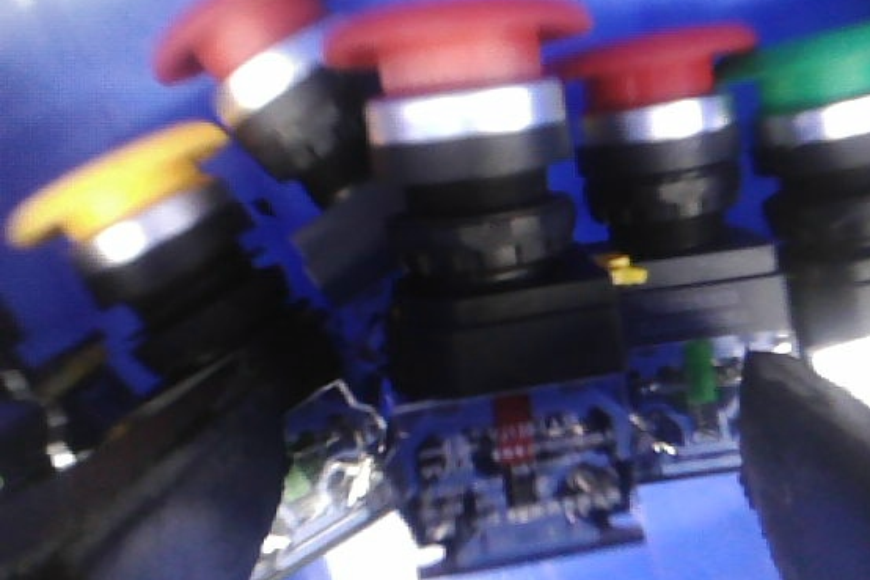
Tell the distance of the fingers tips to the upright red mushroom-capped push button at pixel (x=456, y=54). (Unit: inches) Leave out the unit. 2.3
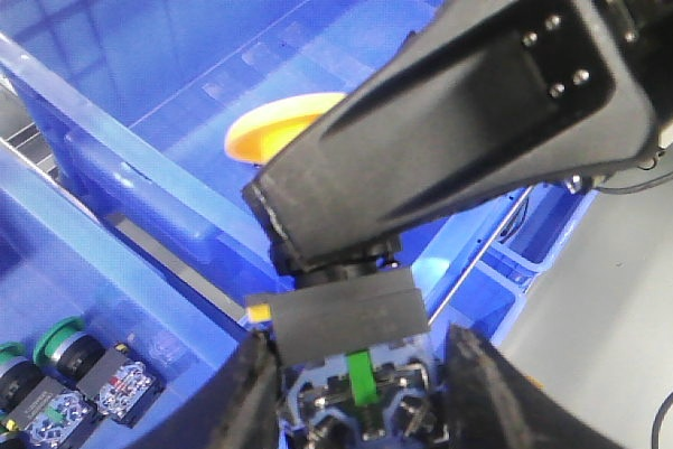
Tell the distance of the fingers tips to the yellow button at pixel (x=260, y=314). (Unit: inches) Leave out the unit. 1.1
